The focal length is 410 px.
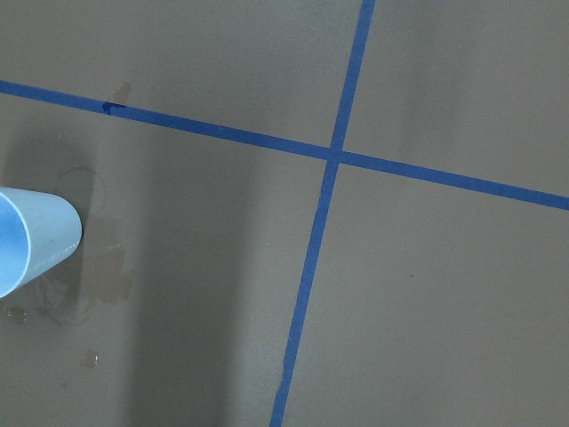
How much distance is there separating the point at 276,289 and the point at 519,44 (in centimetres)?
27.3

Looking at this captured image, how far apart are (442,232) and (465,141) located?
0.245 feet

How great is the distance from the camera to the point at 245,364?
13.72 inches

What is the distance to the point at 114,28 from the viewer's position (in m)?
0.327

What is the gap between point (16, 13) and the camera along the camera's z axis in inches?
12.92

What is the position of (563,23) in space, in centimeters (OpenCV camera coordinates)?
(21.7, -14.7, 31.7)

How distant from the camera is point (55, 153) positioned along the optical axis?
0.337m

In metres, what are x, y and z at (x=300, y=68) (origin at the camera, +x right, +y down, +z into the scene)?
(0.012, -0.113, 0.325)

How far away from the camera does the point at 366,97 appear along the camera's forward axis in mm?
326

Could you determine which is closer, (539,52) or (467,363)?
(539,52)

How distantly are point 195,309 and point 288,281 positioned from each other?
82 millimetres

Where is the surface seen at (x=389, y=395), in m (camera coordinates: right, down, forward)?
(0.089, 0.156, 0.348)

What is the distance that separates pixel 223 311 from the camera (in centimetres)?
34.5

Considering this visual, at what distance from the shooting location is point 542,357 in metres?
0.341

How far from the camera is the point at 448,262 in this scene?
336 mm

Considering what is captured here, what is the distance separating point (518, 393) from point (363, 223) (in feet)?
0.644

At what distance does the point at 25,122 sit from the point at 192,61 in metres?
0.147

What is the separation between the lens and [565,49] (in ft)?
1.045

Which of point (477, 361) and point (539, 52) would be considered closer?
point (539, 52)

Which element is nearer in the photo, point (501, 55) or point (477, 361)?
point (501, 55)

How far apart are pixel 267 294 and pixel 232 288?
0.097 ft
